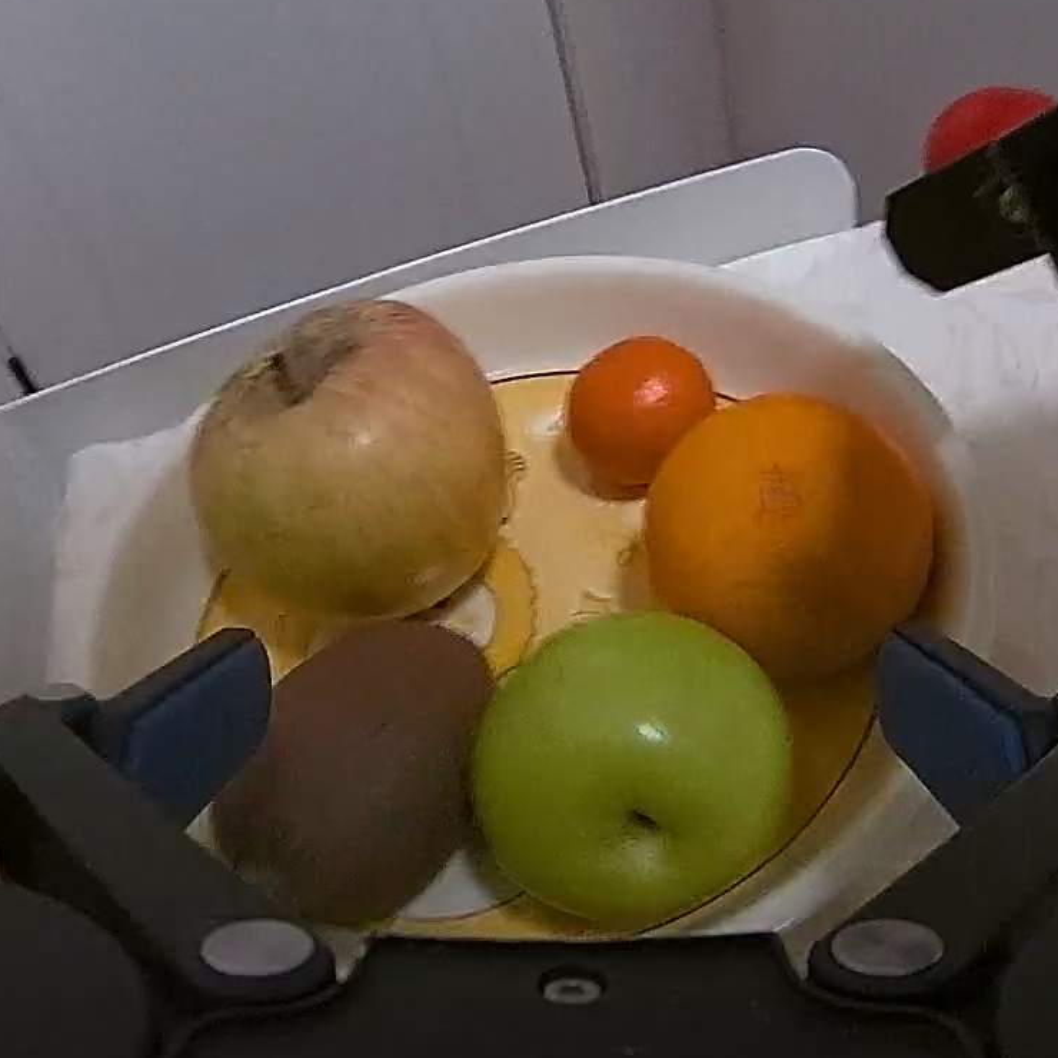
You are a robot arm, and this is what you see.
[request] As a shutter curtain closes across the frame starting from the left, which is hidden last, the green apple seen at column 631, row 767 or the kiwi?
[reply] The green apple.
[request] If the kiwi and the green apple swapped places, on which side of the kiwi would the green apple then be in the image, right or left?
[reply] Left.
